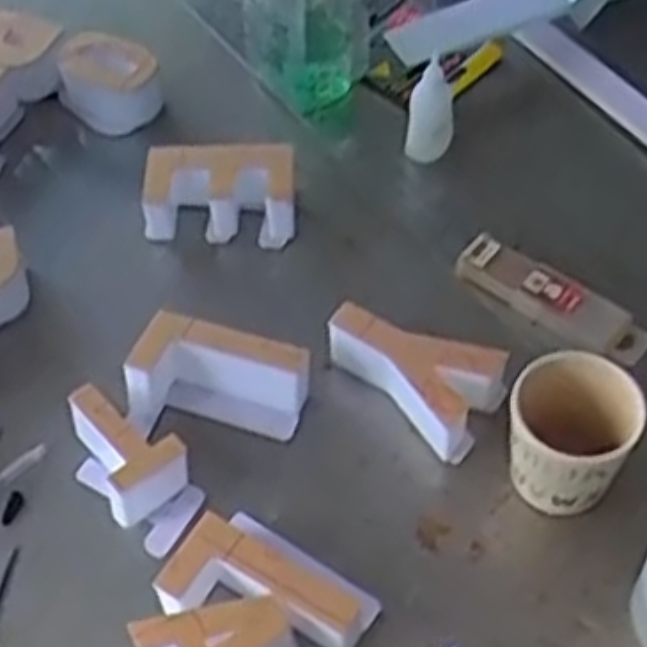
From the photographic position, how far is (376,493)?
0.747 meters

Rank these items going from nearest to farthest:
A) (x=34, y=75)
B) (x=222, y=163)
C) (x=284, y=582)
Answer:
(x=284, y=582)
(x=222, y=163)
(x=34, y=75)

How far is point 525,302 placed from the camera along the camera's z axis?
2.734 ft

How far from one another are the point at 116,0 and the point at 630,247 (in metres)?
0.585

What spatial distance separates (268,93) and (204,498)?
1.341 ft

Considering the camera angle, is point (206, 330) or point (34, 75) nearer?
point (206, 330)

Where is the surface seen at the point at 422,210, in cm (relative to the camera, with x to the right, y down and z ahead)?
(7.7, -8.8, 89.9)

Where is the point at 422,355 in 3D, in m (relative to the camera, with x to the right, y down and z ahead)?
(0.064, 0.021, 0.756)

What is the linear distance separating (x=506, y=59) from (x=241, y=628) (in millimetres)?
572

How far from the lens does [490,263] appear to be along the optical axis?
850 mm

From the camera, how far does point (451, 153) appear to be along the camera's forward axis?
0.933m

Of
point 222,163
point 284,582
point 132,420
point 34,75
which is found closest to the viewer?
point 284,582

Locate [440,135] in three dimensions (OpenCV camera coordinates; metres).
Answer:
(0.092, -0.150, 0.920)

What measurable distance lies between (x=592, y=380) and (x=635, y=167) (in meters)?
0.292

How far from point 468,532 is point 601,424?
0.108m

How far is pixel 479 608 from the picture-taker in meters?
0.694

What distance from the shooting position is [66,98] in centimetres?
99.1

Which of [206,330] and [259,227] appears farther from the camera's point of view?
[259,227]

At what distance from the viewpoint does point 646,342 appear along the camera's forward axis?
807 millimetres

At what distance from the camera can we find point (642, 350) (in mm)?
807

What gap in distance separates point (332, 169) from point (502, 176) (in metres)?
0.143

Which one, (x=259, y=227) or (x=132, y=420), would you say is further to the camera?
(x=259, y=227)

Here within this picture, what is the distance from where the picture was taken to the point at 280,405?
0.775 meters
